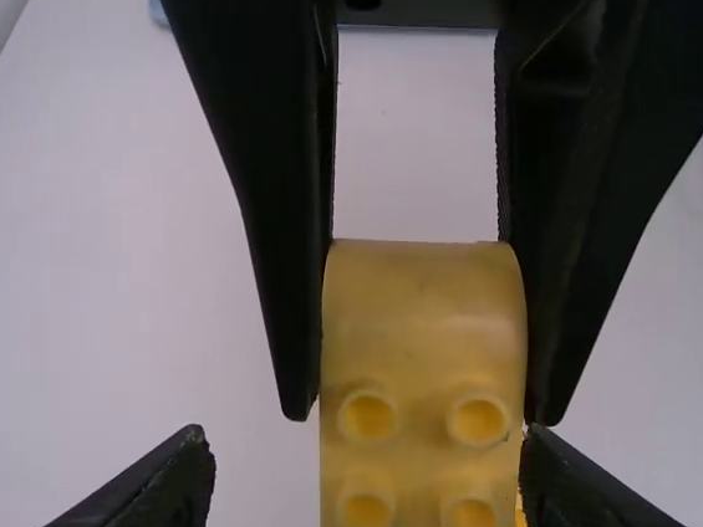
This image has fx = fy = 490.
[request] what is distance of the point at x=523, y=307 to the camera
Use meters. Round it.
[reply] The camera is 0.07 m from the point at x=523, y=307.
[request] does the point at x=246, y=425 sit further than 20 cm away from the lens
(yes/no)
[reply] yes
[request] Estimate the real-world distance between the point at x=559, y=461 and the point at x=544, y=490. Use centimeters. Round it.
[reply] ~1 cm
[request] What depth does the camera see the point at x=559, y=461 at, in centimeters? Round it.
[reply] Maybe 8 cm.
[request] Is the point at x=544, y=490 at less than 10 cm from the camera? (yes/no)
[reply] yes
